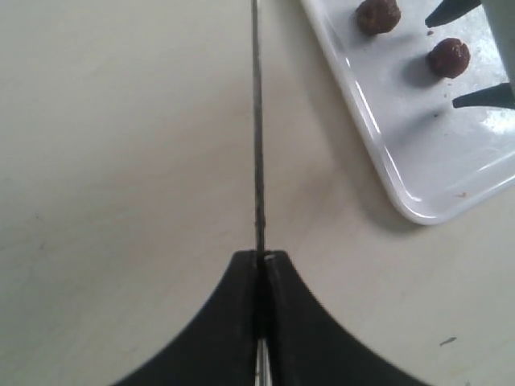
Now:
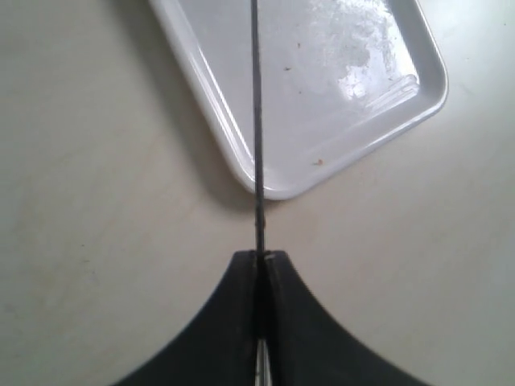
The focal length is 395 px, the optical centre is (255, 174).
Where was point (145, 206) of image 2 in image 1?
[327, 224]
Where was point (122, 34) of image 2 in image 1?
[313, 97]
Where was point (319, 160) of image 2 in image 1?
[463, 193]
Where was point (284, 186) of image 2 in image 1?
[432, 214]
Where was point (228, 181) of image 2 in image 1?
[386, 208]
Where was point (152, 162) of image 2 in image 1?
[332, 192]
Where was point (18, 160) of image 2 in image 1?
[250, 189]
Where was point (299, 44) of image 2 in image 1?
[445, 94]
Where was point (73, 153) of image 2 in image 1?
[282, 184]
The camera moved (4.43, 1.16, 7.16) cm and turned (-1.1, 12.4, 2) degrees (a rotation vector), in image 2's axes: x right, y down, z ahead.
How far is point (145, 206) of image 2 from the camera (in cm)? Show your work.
Same point in image 1: (327, 224)
Lens distortion: small
With the camera's turn undone = (327, 224) rotated by (1.1, -12.4, -2) degrees = (242, 215)
Parallax in x = 242 − 145 = 97 px
Pixels from centre = 242 − 255 = -13 px
Depth = (focal length × move right − pixels from centre × move ahead) ÷ parallax = (395 × 4.43 − (-13) × 7.16) ÷ 97 = (1749.85 − (-93.08)) ÷ 97 = 1842.93 ÷ 97 = 19.0 cm
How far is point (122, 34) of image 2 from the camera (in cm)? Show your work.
Same point in image 1: (313, 97)
Lens distortion: small
With the camera's turn undone = (313, 97) rotated by (1.1, -12.4, -2) degrees = (224, 89)
Parallax in x = 224 − 122 = 102 px
Pixels from centre = 224 − 255 = -31 px
Depth = (focal length × move right − pixels from centre × move ahead) ÷ parallax = (395 × 4.43 − (-31) × 7.16) ÷ 102 = (1749.85 − (-221.96)) ÷ 102 = 1971.81 ÷ 102 = 19.3 cm
